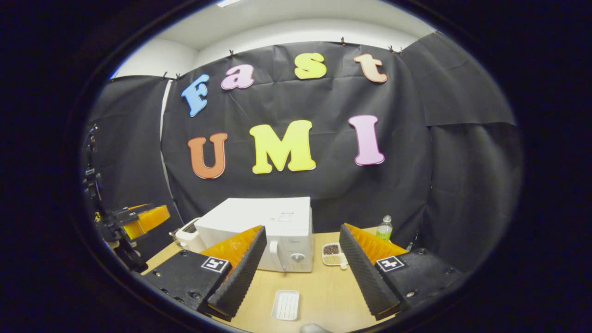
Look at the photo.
Q1. distance camera the surface at x=316, y=255
Answer in centimeters.
A1. 53.6

Q2. Let me know the depth of the surface at x=357, y=236. Answer in centimeters.
A2. 11.2

Q3. Work out whether the shut microwave at pixel x=278, y=231 or the surface at x=204, y=107 is the more distant one.
A3. surface at x=204, y=107

Q4. Estimate how far from the lens the surface at x=303, y=139 is. Answer in centimeters.
A4. 78.2

